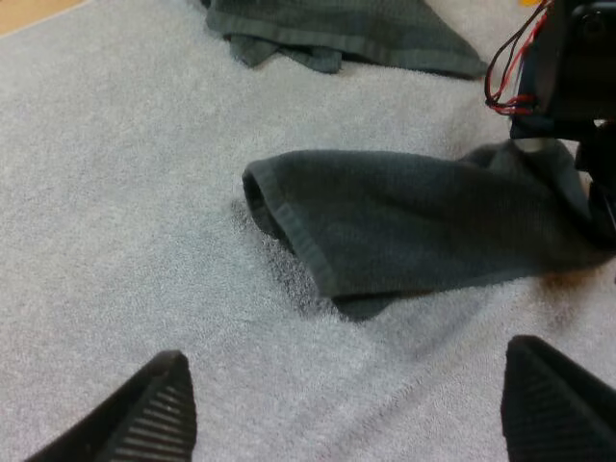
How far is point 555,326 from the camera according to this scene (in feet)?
1.458

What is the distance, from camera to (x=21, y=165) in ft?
1.592

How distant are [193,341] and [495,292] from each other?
231 mm

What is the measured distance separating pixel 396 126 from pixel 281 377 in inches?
10.37

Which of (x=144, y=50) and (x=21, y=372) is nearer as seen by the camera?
(x=21, y=372)

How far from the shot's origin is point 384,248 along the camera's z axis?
1.395 ft

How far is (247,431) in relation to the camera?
1.262ft

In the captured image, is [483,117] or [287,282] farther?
[483,117]

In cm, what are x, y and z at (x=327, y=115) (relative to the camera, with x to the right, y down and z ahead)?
(0.8, -11.8, 54.6)

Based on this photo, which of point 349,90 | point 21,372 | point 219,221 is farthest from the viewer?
point 349,90

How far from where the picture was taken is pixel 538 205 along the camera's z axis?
0.451m

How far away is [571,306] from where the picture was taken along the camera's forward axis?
0.455 meters

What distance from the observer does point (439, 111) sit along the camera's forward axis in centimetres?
56.1

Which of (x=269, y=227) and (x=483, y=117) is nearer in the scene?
(x=269, y=227)

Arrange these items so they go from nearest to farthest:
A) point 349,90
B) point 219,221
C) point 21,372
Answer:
point 21,372, point 219,221, point 349,90

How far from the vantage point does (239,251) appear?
458 mm

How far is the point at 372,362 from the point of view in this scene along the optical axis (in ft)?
1.369

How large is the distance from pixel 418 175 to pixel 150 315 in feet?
0.718

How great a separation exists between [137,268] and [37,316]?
0.075 meters

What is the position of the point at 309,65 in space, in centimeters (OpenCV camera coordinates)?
(-1.0, -17.3, 57.8)

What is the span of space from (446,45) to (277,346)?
364mm

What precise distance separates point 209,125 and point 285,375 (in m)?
0.242

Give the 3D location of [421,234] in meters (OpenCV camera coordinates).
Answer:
(0.075, -0.005, 0.434)
